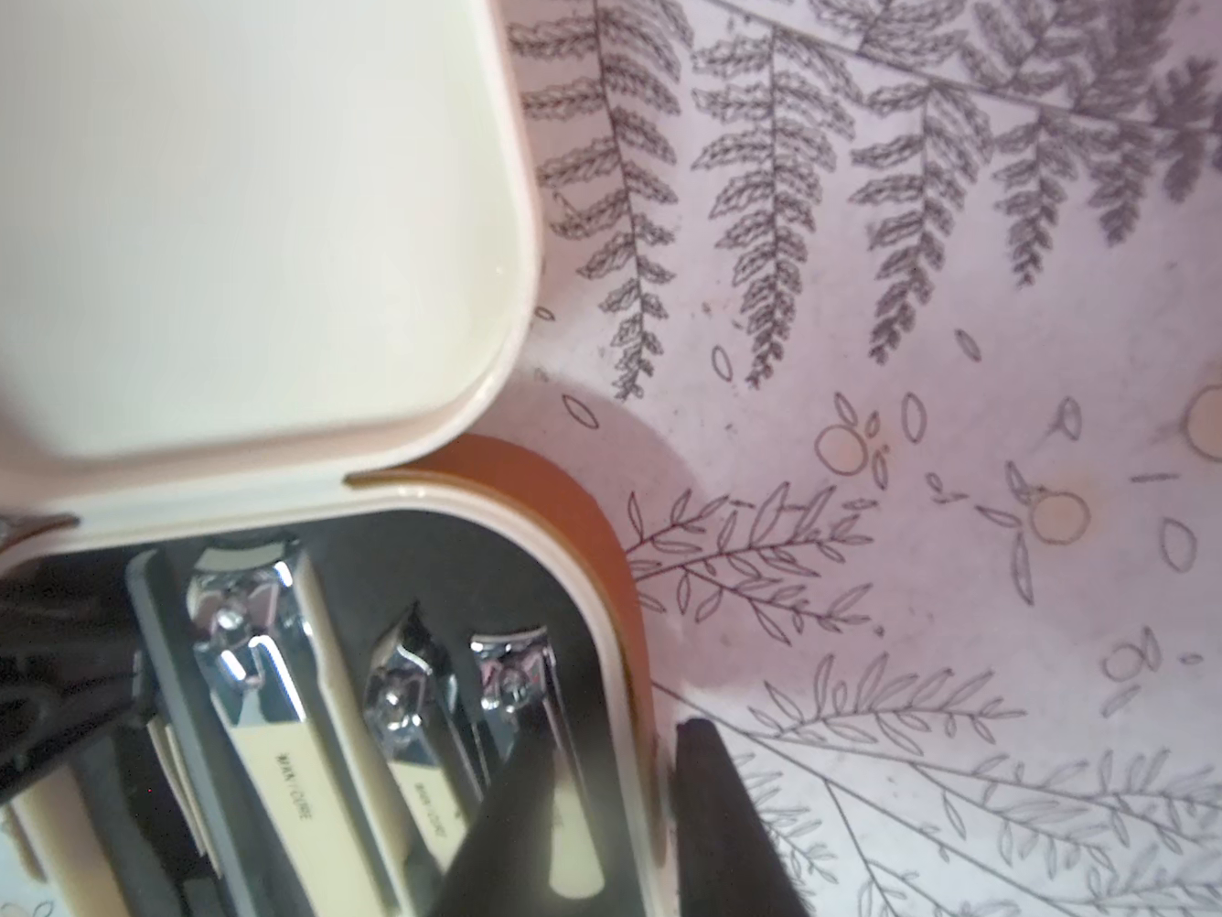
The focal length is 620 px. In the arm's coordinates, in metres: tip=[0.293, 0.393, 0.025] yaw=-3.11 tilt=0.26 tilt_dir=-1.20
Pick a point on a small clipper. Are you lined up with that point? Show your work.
Small clipper: pixel (415, 715)
Going straight down, the gripper lands at: (614, 764)
Offset right in the picture ≈ -0.030 m
Offset up in the picture ≈ 0.009 m
Picture right, in the arm's axes = (cos(yaw), sin(yaw)) = (cos(-3.11), sin(-3.11)) = (-1.000, -0.032)
Picture up, in the arm's axes = (-sin(yaw), cos(yaw)) = (0.032, -1.000)
Move = offset right × picture right + offset up × picture up = -0.030 × (-1.000, -0.032) + 0.009 × (0.032, -1.000) = (0.030, -0.008) m
New position = tip + move = (0.293, 0.393) + (0.030, -0.008) = (0.323, 0.385) m
Length of the move = √(0.030² + (-0.008)²) = 0.031 m
Lined up (within 0.02 m)? 0.031 ≥ 0.02, so no
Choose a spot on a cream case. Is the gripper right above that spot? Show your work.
Cream case: pixel (141, 215)
Going straight down, the gripper lands at: (614, 764)
Offset right in the picture ≈ -0.059 m
Offset up in the picture ≈ 0.076 m
Picture right, in the arm's axes = (cos(yaw), sin(yaw)) = (cos(-3.11), sin(-3.11)) = (-1.000, -0.032)
Picture up, in the arm's axes = (-sin(yaw), cos(yaw)) = (0.032, -1.000)
Move = offset right × picture right + offset up × picture up = -0.059 × (-1.000, -0.032) + 0.076 × (0.032, -1.000) = (0.061, -0.074) m
New position = tip + move = (0.293, 0.393) + (0.061, -0.074) = (0.354, 0.319) m
Length of the move = √(0.061² + (-0.074)²) = 0.096 m
Lined up (within 0.02 m)? 0.096 ≥ 0.02, so no
